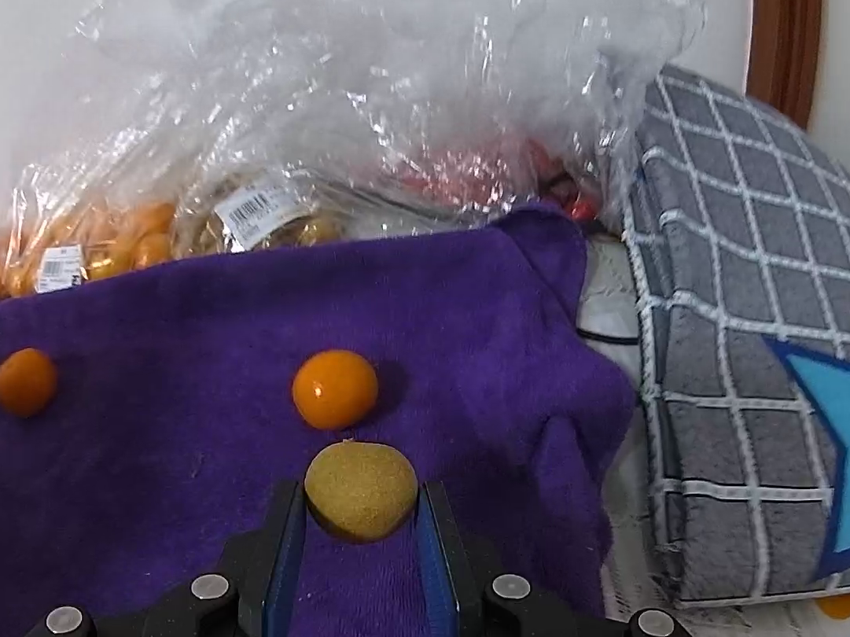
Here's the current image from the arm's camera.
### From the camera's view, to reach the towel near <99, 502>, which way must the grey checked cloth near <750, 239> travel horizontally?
left

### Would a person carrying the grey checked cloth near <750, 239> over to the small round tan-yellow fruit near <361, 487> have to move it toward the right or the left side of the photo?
left

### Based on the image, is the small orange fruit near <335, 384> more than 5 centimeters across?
no

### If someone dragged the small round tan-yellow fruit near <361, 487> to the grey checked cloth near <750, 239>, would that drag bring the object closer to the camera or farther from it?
farther

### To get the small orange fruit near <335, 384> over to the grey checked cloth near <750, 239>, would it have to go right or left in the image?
right

